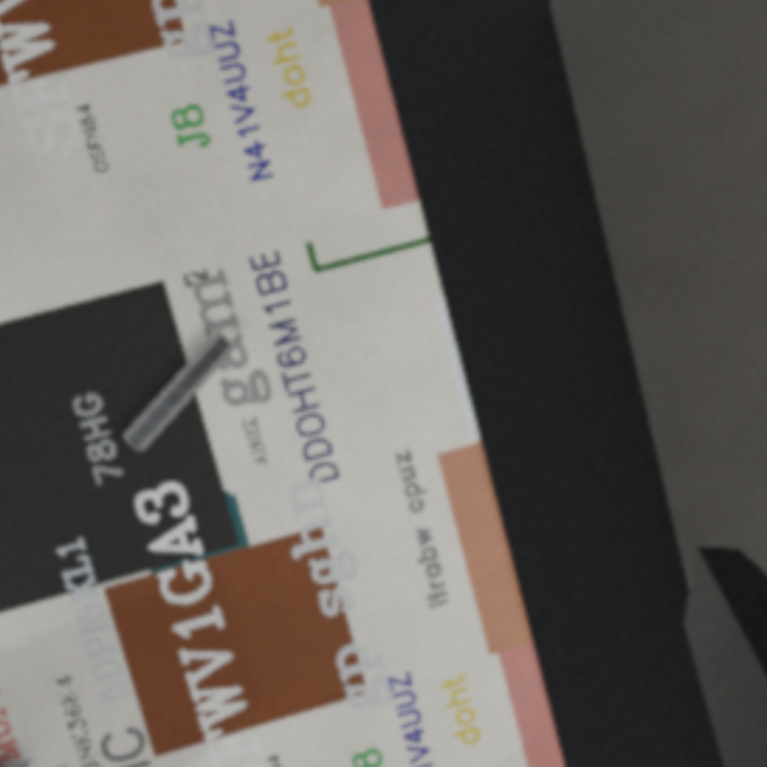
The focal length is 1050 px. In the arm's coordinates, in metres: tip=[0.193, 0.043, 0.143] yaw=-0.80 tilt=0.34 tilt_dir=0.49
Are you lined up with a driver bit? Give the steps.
Driver bit: at (179, 390)
Where the gripper would land: (300, 345)
Gap right in the picture ≈ -0.034 m
Gap up in the picture ≈ -0.013 m
Picture right, in the arm's axes = (cos(yaw), sin(yaw)) = (cos(-0.80), sin(-0.80)) = (0.697, -0.717)
Picture up, in the arm's axes = (-sin(yaw), cos(yaw)) = (0.717, 0.697)
Move = gap right · picture right + gap up · picture up = -0.034 · (0.697, -0.717) + (-0.013) · (0.717, 0.697) = (-0.033, 0.015) m
Goal = tip + move = (0.193, 0.043) + (-0.033, 0.015) = (0.160, 0.058) m
Distance to move = √((-0.033)² + 0.015²) = 0.036 m
Lined up (within 0.02 m)? 0.036 ≥ 0.02, so no
